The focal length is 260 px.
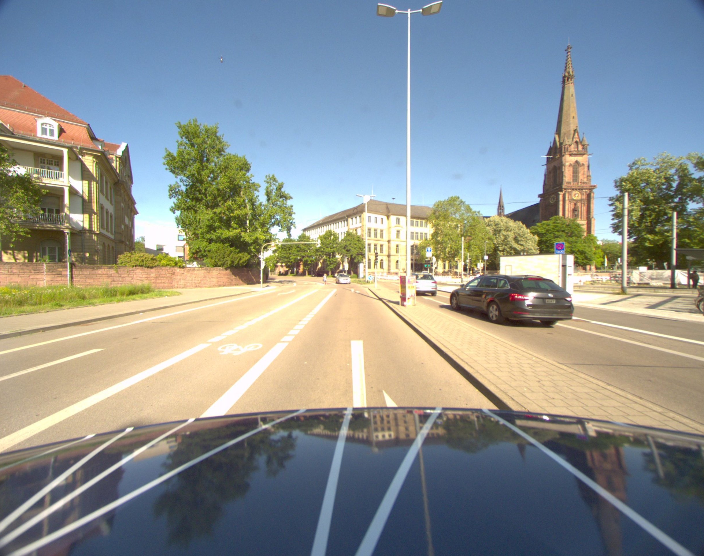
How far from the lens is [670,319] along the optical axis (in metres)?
9.53

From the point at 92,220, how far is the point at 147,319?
29.3 m

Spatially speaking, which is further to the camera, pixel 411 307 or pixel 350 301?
pixel 350 301

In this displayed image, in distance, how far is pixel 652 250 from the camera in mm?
40903

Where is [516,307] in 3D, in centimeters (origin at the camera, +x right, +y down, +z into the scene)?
(423, 74, 677)

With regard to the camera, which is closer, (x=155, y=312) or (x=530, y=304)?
(x=530, y=304)

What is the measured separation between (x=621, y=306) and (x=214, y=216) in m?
35.4

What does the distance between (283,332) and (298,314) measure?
11.0 feet

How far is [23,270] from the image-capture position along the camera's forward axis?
60.7ft

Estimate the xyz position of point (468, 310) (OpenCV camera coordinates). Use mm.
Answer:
(4136, 1168, 9373)

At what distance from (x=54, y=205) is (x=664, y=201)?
8412 cm

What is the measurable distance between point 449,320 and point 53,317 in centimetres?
1495

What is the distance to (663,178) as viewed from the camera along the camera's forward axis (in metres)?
43.2

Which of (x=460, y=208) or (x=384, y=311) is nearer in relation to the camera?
(x=384, y=311)

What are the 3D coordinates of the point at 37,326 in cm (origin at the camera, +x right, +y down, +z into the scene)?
(-1035, 160, 862)

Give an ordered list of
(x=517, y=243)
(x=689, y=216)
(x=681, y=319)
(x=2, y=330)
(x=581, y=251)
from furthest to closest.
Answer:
1. (x=581, y=251)
2. (x=517, y=243)
3. (x=689, y=216)
4. (x=681, y=319)
5. (x=2, y=330)

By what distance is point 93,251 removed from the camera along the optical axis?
2967cm

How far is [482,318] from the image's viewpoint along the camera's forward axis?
9538 millimetres

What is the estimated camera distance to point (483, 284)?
889 centimetres

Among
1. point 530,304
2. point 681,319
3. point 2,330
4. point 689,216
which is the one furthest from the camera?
point 689,216

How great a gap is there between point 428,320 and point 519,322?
2398 millimetres

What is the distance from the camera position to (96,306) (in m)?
12.7

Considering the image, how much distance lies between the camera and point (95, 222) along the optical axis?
29773 mm
